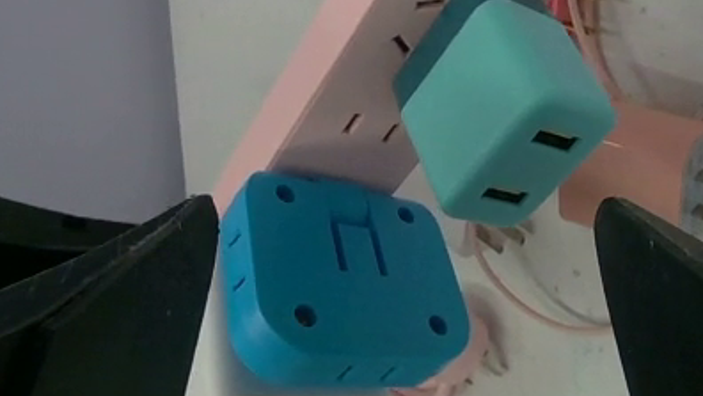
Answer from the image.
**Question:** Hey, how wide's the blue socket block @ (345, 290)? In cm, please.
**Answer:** 6.4 centimeters.

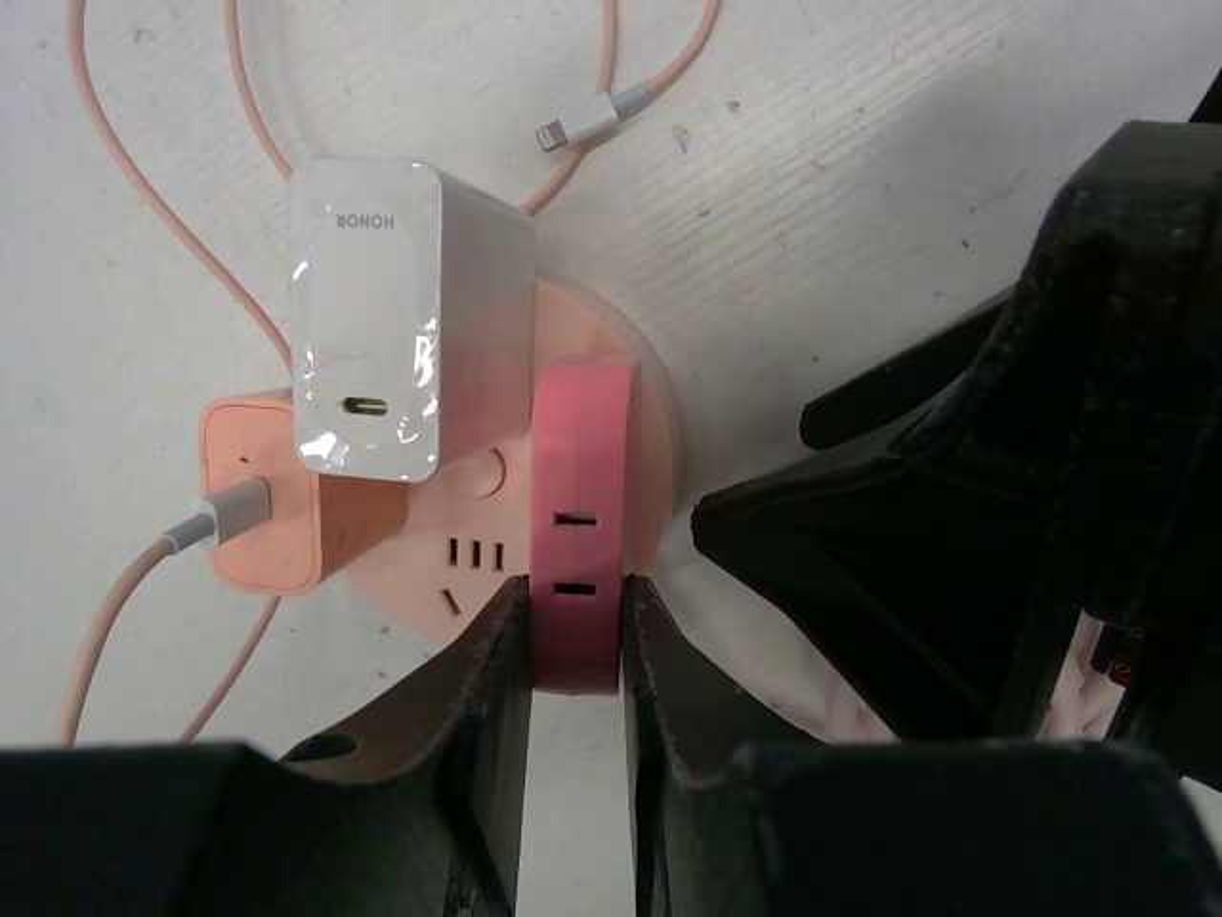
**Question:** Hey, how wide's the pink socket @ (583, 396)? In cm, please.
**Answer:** 1.6 centimeters.

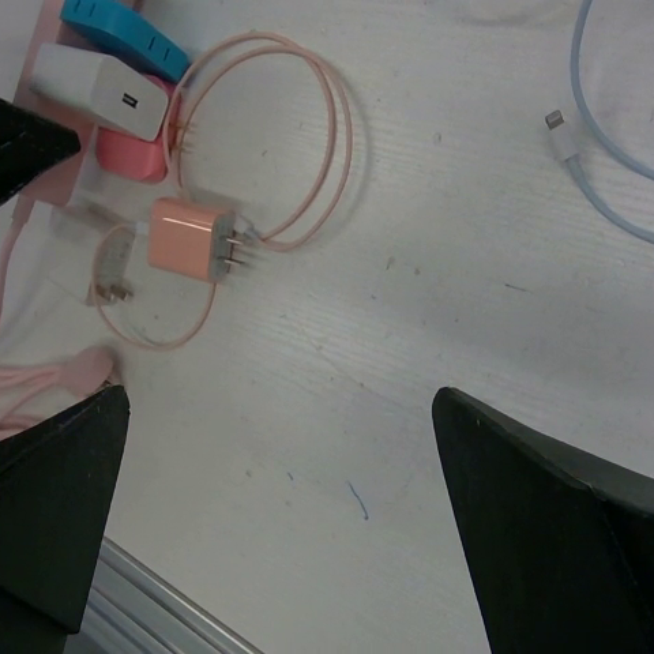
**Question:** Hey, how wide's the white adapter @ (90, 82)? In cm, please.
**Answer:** 3.3 centimeters.

